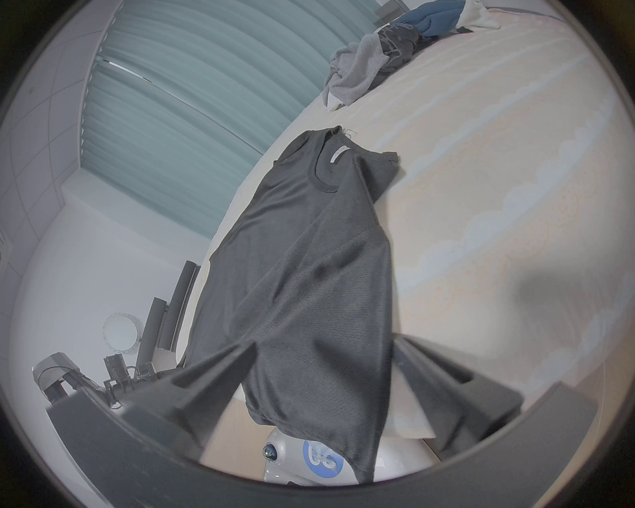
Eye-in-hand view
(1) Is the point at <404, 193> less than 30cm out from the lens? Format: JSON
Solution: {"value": true}
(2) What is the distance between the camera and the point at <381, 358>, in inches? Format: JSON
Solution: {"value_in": 3.1}
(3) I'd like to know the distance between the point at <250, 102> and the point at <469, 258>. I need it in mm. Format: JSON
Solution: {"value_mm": 1759}
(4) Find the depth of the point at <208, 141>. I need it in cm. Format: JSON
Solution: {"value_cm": 129.8}
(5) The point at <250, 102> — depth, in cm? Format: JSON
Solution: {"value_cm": 108.8}
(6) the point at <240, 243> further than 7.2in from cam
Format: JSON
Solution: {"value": true}
